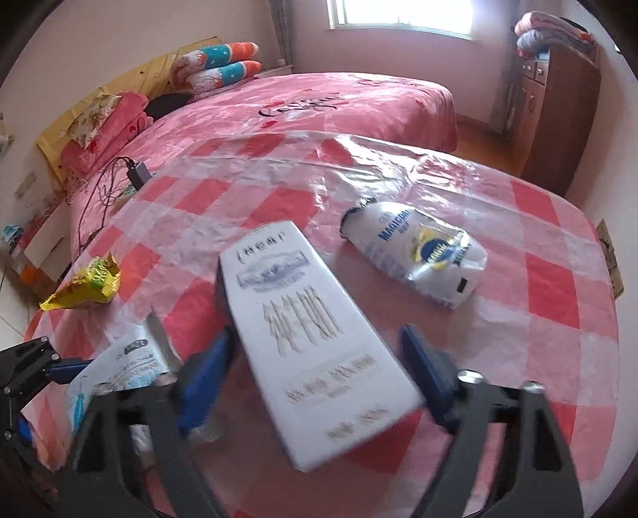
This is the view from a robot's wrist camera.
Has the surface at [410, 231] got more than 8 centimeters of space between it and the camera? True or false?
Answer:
True.
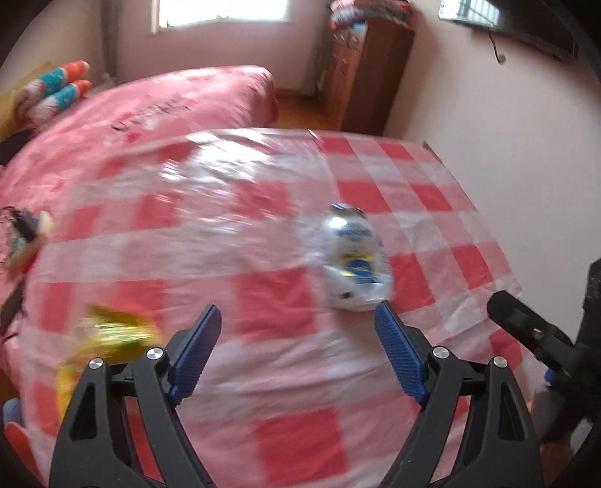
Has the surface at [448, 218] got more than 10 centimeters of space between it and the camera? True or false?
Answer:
True.
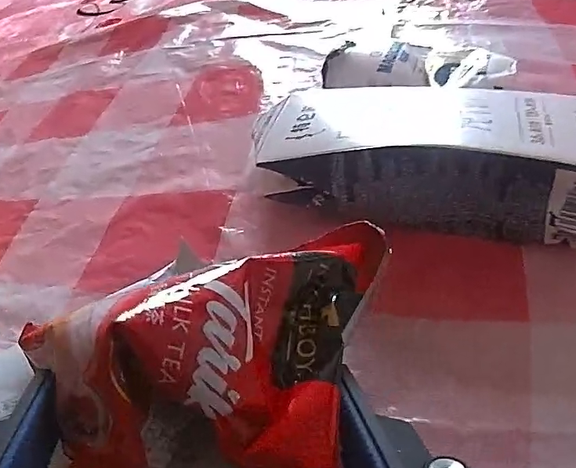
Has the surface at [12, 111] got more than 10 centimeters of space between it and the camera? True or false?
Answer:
True.
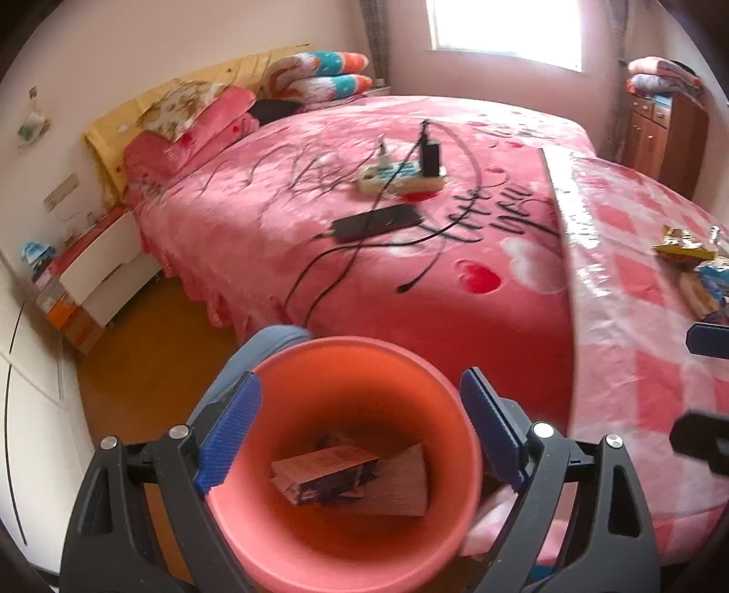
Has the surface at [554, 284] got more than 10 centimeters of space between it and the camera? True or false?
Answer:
True.
